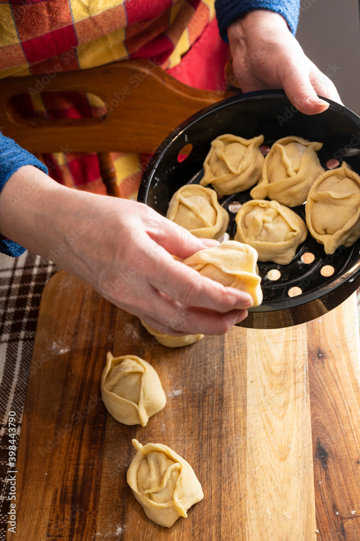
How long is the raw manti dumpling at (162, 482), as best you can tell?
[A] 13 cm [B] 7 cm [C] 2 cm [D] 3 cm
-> [B] 7 cm
